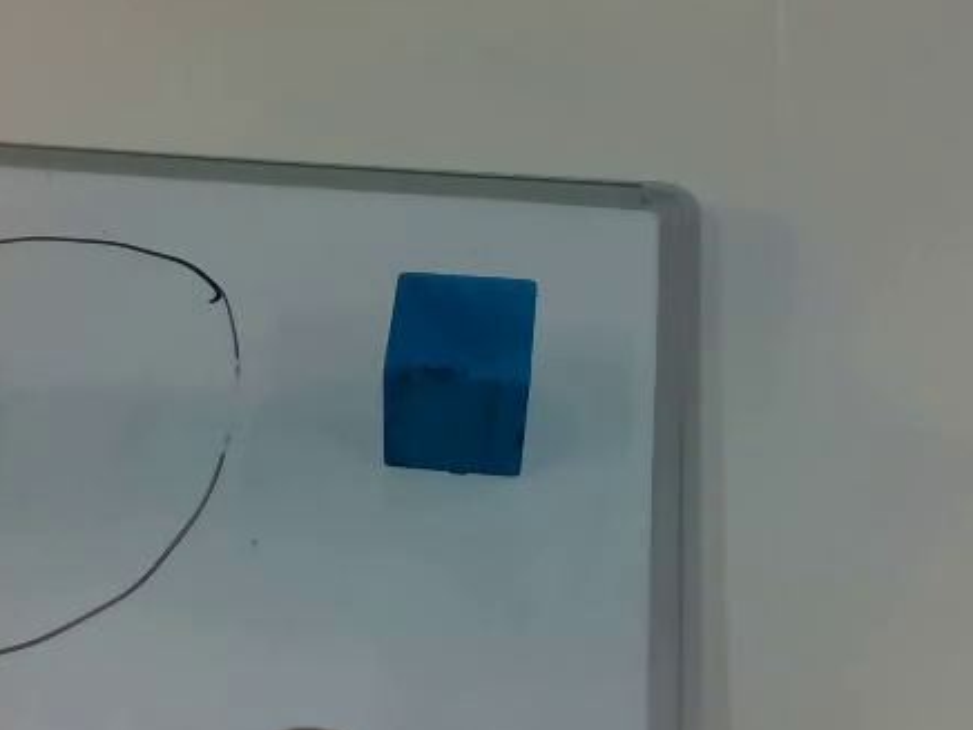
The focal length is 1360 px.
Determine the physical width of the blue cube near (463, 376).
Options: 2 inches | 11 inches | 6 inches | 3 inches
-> 2 inches
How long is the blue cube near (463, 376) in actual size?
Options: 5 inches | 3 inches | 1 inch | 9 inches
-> 3 inches
